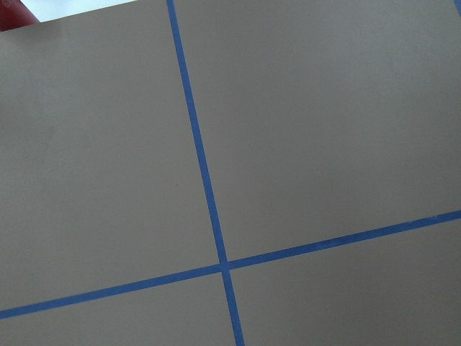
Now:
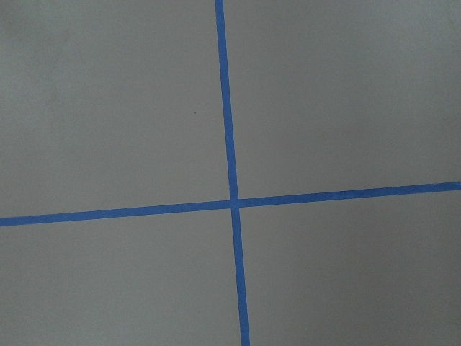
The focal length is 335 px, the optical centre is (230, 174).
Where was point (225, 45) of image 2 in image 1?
[197, 121]
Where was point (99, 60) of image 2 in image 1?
[84, 148]
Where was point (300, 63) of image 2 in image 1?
[267, 127]
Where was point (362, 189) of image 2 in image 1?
[344, 235]
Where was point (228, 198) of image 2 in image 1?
[217, 262]
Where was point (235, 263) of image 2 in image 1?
[232, 327]
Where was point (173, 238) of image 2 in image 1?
[168, 310]
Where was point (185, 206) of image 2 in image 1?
[176, 276]
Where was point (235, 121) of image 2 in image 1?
[215, 187]
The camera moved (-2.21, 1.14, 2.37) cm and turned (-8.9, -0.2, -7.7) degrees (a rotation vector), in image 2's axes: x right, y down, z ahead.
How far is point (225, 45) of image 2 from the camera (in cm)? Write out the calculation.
In image 1: (197, 121)
Lens distortion: small
Without the rotation = (197, 121) rotated by (8.9, 0.2, 7.7) degrees = (208, 62)
Disparity in x = 208 − 225 = -17 px
Pixels from centre = 208 − 230 = -22 px
Depth = (focal length × move right − pixels from centre × move ahead) / disparity = (335 × (-2.21) − (-22) × 2.37) / (-17) = (-740.35 − (-52.14)) / (-17) = -688.21 / (-17) = 40.5 cm
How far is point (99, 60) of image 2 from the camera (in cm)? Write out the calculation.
In image 1: (84, 148)
Lens distortion: small
Without the rotation = (84, 148) rotated by (8.9, 0.2, 7.7) degrees = (90, 75)
Disparity in y = 75 − 60 = 15 px
Pixels from centre = 75 − 174 = -99 px
Depth = (focal length × move down − pixels from centre × move ahead) / disparity = (335 × 1.14 − (-99) × 2.37) / 15 = (381.9 − (-234.63)) / 15 = 616.53 / 15 = 41.1 cm
